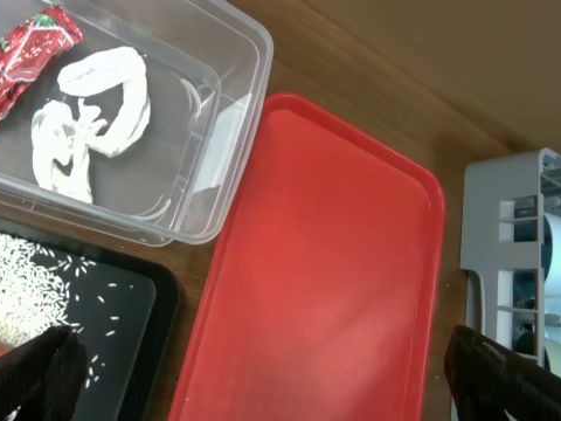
Should the TCP slide left or right to align with the red plastic tray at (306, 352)? Answer: right
wrist cam says up or down from the gripper axis for the red plastic tray? Answer: down
How far ahead of your fingertips is the red plastic tray, counting only the way the gripper faces? Answer: ~220 millimetres
